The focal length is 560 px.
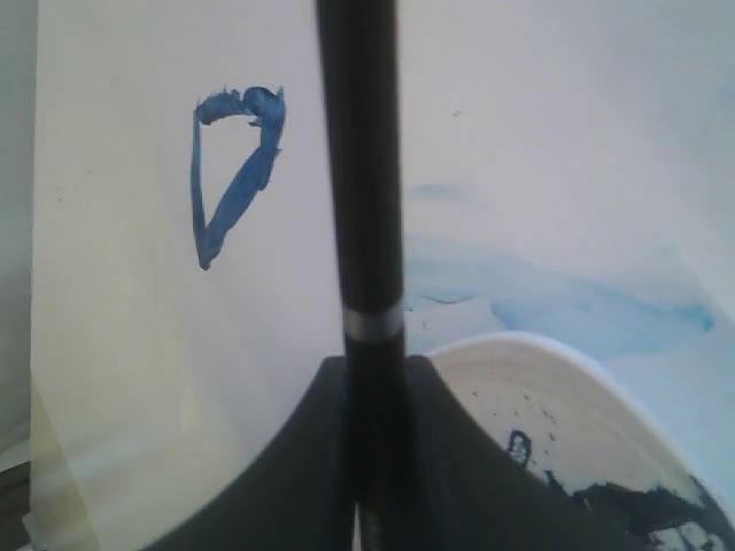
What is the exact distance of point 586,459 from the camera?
17.1 cm

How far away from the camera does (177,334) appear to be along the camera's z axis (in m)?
0.424

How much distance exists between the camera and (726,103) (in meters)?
0.126

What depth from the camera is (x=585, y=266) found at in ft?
0.527

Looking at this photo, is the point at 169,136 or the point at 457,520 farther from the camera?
the point at 169,136

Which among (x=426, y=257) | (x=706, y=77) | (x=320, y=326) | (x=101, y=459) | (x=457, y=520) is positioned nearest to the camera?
(x=457, y=520)

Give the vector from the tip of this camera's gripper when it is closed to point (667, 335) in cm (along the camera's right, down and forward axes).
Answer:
(7.7, -1.2, 2.8)

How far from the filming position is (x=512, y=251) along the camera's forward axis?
0.584 feet

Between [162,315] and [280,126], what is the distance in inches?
9.45

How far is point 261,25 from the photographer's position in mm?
250

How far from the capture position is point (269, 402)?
33.5 cm

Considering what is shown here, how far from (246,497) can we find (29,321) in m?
1.101

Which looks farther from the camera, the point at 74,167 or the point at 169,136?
the point at 74,167

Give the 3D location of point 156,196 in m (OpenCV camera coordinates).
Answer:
(-0.144, -0.037, 0.390)

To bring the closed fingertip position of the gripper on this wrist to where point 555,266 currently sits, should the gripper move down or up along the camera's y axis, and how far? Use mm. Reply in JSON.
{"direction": "up", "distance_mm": 29}

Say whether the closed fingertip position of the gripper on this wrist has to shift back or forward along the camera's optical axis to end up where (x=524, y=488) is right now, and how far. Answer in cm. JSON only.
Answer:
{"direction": "back", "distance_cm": 4.9}

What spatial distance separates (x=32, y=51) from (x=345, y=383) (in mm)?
654

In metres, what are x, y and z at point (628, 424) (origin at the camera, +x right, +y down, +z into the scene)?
(0.073, 0.048, 0.159)

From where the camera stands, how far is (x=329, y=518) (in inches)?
2.92

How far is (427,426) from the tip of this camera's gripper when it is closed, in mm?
33

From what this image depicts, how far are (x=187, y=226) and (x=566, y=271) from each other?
0.860 feet

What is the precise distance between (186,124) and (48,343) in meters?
0.658

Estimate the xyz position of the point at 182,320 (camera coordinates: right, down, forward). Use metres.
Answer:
(-0.133, 0.051, 0.411)

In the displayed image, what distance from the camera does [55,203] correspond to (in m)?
0.604

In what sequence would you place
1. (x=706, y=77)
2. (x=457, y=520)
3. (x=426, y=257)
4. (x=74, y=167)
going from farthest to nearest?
(x=74, y=167)
(x=426, y=257)
(x=706, y=77)
(x=457, y=520)

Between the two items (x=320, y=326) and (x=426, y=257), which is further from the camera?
(x=320, y=326)

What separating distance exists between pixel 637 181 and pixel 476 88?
56mm
